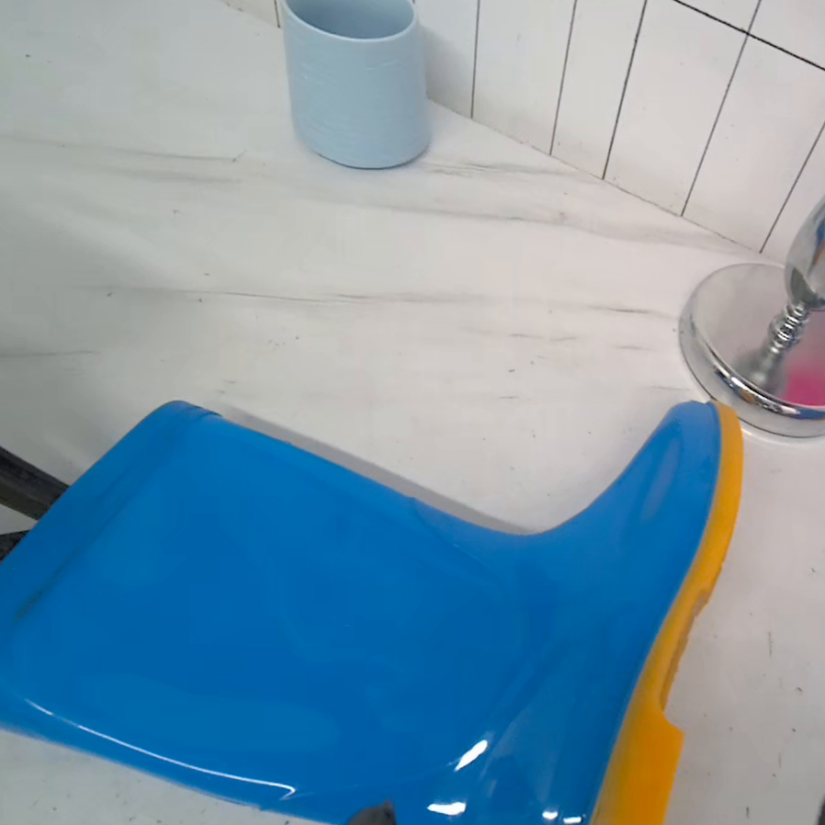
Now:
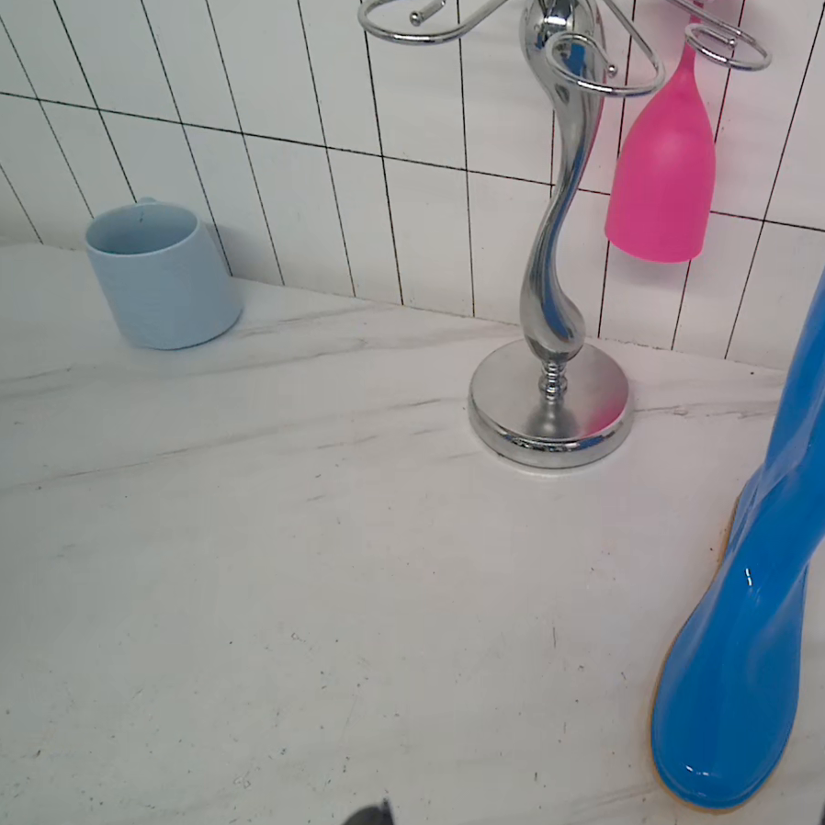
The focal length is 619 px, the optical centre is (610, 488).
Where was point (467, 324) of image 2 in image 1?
[679, 226]
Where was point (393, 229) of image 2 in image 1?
[628, 85]
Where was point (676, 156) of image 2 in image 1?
out of view
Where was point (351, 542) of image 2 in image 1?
[545, 463]
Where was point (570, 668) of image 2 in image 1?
[785, 686]
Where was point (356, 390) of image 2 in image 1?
[553, 274]
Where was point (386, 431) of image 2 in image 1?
[584, 333]
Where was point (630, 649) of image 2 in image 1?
out of view
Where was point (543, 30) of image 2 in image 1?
out of view
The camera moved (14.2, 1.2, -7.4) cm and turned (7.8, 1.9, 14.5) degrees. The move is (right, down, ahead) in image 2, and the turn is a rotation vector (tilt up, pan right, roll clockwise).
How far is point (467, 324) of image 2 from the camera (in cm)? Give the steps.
In image 1: (679, 226)
Lens distortion: small, but non-square pixels can throw off triangulation
Depth by eye ≈ 64.7 cm
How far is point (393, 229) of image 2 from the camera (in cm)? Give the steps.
In image 1: (628, 85)
Lens distortion: small, but non-square pixels can throw off triangulation
Depth by eye ≈ 60.6 cm
